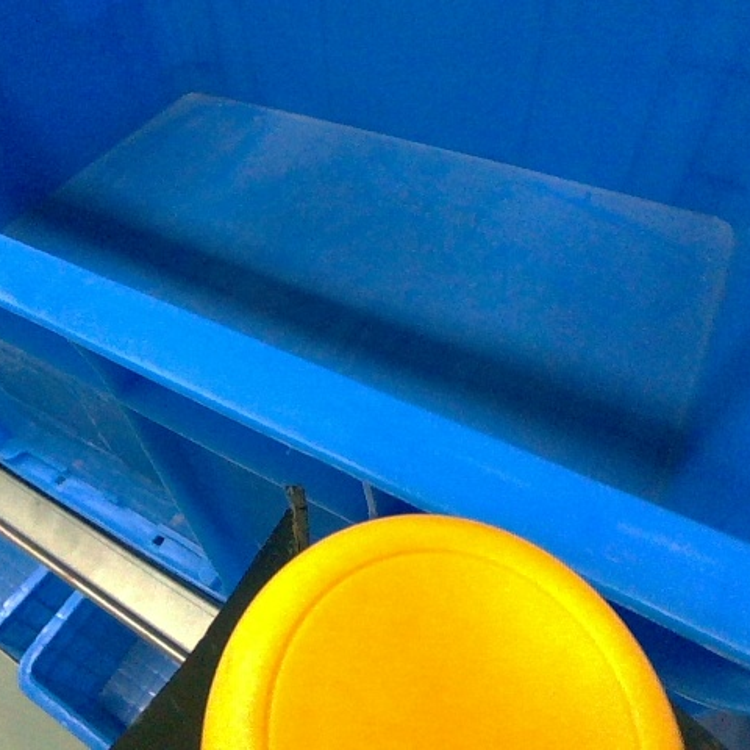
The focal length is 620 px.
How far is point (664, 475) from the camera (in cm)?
27.7
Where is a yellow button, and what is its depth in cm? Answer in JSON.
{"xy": [442, 644], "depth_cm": 6.1}
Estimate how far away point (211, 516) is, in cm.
22.5
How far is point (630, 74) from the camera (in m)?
0.301
